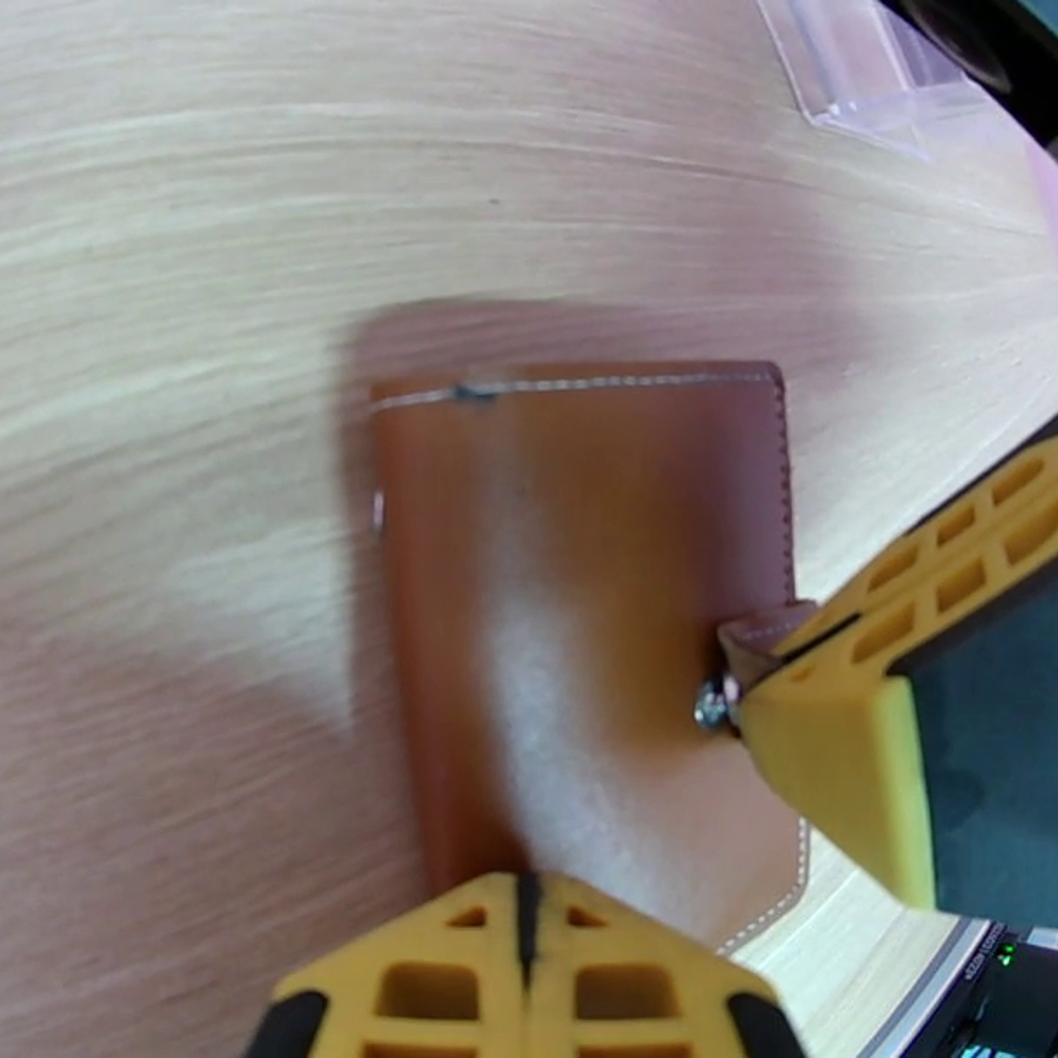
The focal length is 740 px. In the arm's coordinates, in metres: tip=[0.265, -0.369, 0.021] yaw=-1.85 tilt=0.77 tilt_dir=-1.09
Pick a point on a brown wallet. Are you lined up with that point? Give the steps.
Brown wallet: at (578, 519)
Where the gripper would land, going straight down: (471, 868)
Error right in the picture ≈ 0.006 m
Error up in the picture ≈ 0.052 m
Picture right, in the arm's axes = (cos(yaw), sin(yaw)) = (cos(-1.85), sin(-1.85)) = (-0.276, -0.961)
Picture up, in the arm's axes = (-sin(yaw), cos(yaw)) = (0.961, -0.276)
Move = error right * picture right + error up * picture up = 0.006 * (-0.276, -0.961) + 0.052 * (0.961, -0.276) = (0.048, -0.020) m
Goal = tip + move = (0.265, -0.369) + (0.048, -0.020) = (0.313, -0.389) m
Distance to move = sqrt(0.048^2 + (-0.020)^2) = 0.052 m
Lined up (within 0.02 m)? 0.052 >= 0.02, so no
